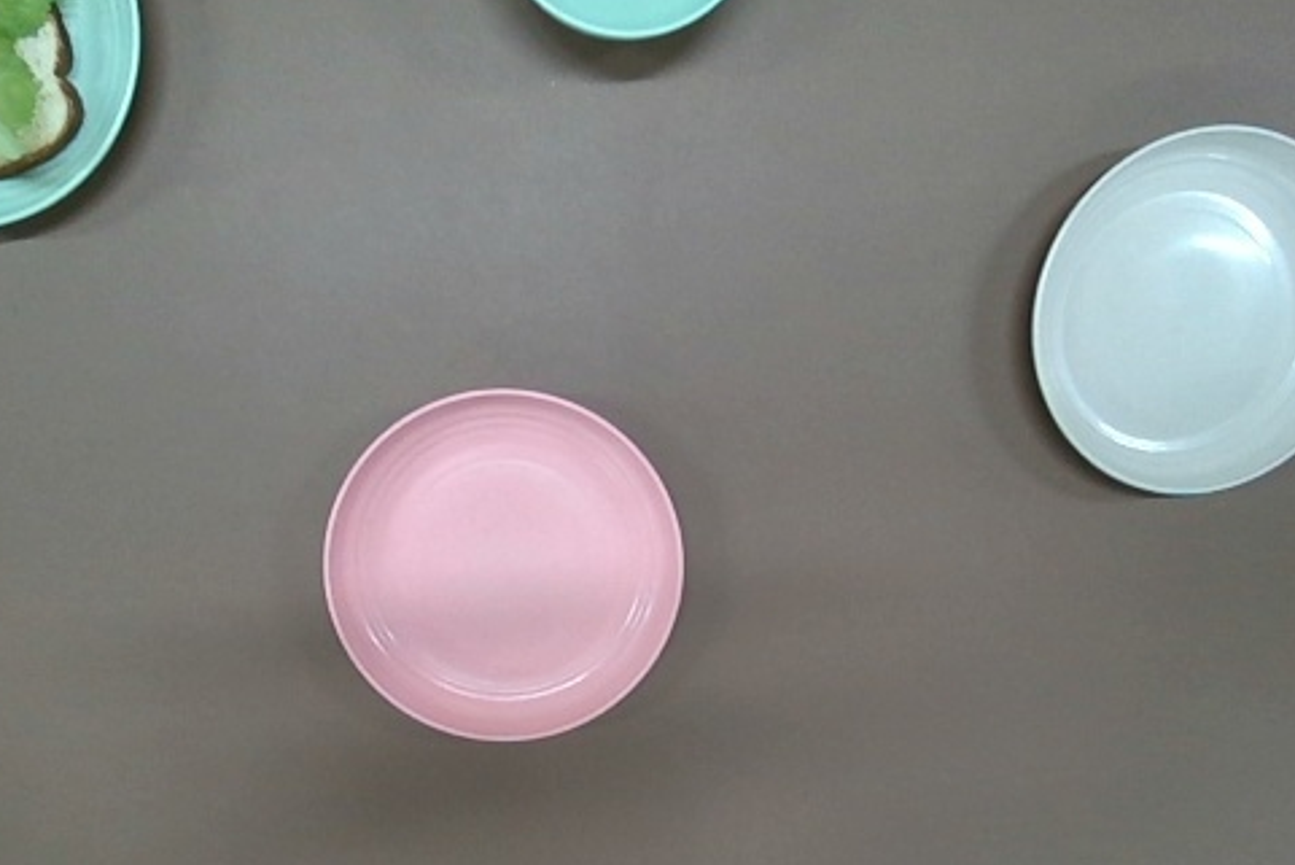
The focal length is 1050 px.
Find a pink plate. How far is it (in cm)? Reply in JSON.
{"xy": [504, 564], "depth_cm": 59.5}
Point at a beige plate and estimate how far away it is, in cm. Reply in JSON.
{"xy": [1207, 308], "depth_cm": 58.5}
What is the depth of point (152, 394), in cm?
56.7
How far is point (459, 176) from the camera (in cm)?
55.1
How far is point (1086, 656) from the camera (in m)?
0.633
